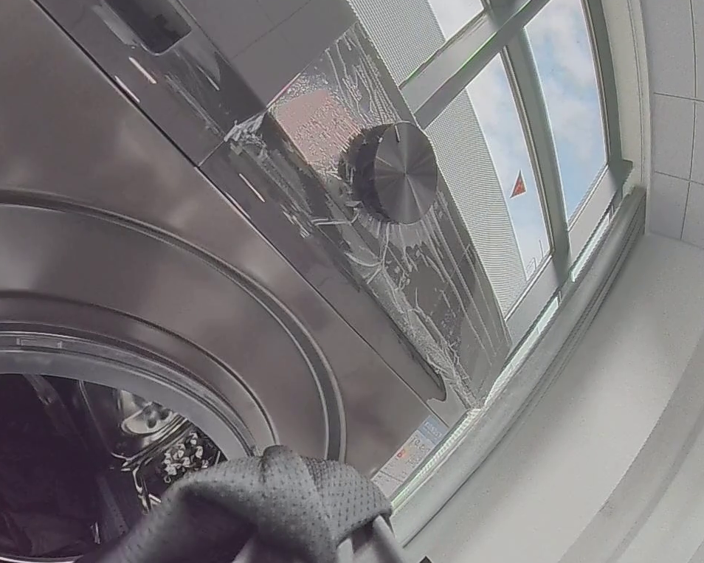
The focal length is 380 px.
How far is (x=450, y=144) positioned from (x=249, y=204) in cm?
130.0

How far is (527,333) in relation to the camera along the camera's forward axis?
85.10 inches

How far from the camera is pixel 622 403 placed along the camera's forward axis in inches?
76.18

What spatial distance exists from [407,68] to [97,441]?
4.205ft

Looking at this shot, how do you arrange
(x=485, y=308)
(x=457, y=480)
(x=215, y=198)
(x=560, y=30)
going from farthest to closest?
1. (x=457, y=480)
2. (x=560, y=30)
3. (x=485, y=308)
4. (x=215, y=198)

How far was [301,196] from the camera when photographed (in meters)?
0.190

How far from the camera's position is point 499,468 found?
6.568 ft

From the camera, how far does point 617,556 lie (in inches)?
62.90

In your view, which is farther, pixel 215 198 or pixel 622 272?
pixel 622 272

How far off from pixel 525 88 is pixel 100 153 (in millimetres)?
1686

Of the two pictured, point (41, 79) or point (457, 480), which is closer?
point (41, 79)

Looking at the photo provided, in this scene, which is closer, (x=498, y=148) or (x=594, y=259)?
(x=498, y=148)

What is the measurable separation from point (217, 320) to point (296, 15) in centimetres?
16.2

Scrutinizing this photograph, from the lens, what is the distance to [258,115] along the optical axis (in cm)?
15.9

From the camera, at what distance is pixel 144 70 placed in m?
0.129

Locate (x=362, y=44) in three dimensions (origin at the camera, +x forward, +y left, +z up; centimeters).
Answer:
(18.9, -0.8, 12.9)

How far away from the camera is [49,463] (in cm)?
36.7

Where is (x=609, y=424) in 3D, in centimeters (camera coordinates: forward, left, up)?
(190.1, -148.9, -80.7)

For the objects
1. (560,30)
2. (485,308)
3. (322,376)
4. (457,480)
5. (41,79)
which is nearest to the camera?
(41,79)

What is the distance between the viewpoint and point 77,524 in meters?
0.323

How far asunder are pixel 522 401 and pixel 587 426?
45.2 centimetres

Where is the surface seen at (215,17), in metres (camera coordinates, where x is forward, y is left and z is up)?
(0.131, 0.054, 0.109)

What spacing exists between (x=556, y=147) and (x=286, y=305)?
2.039 m
